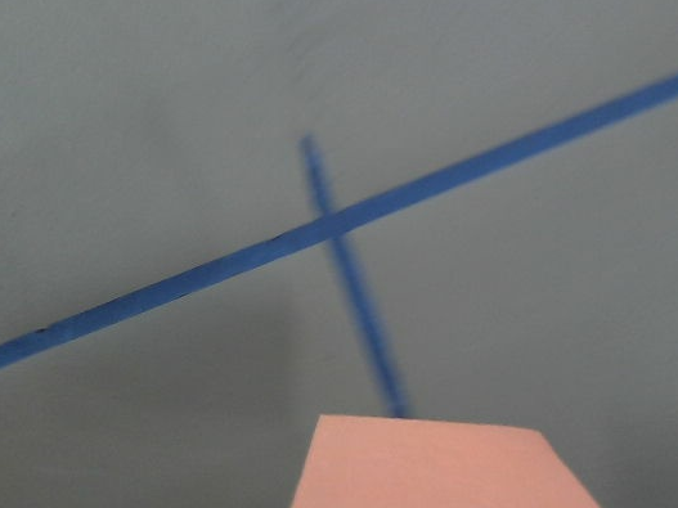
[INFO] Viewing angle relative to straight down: 5°
